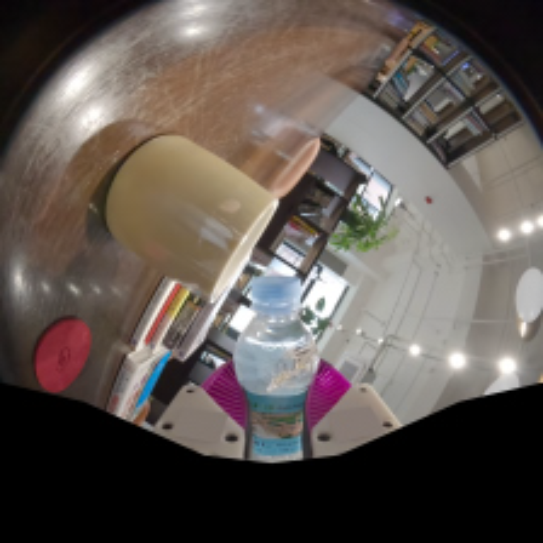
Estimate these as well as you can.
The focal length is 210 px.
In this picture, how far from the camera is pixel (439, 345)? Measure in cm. 267.1 centimetres
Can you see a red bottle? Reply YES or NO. NO
